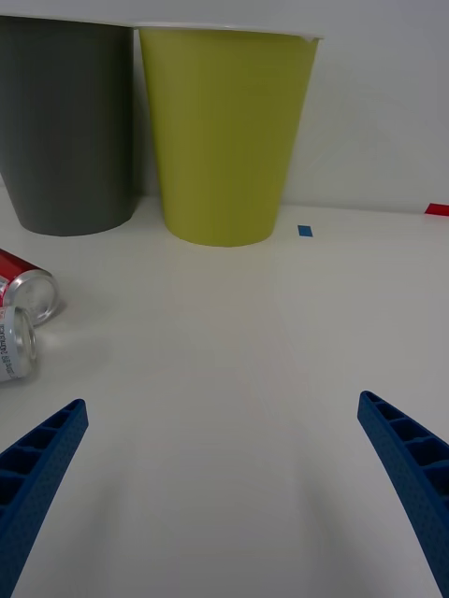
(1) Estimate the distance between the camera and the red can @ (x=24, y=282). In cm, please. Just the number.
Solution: 29.8
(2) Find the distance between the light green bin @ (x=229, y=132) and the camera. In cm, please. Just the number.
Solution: 38.1
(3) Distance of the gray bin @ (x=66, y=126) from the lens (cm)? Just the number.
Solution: 39.0
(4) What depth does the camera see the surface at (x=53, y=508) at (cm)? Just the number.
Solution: 20.1
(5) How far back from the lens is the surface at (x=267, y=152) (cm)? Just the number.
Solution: 40.8
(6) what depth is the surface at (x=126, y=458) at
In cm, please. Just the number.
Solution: 22.8
